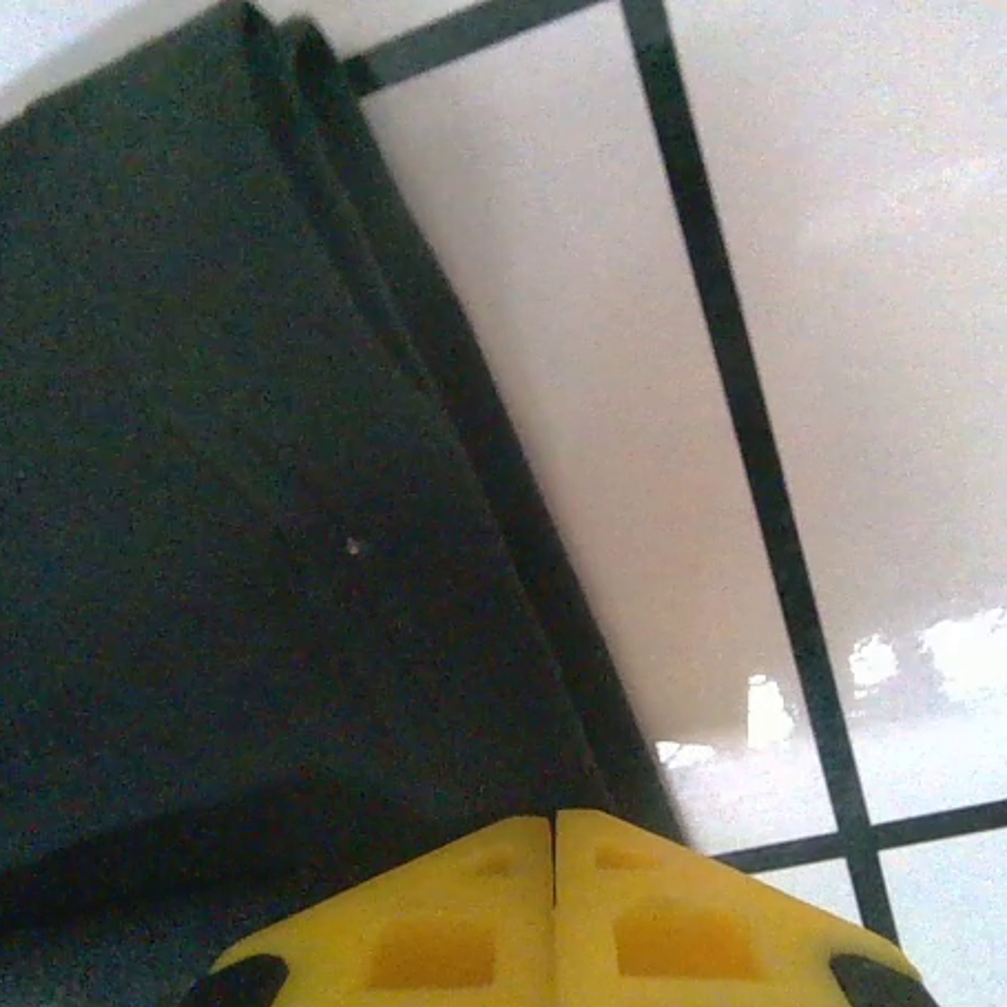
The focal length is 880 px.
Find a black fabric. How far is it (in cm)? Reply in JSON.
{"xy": [209, 603], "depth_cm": 10.6}
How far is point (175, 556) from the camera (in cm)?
10.4
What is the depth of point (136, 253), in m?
0.09
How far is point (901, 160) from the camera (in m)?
0.08
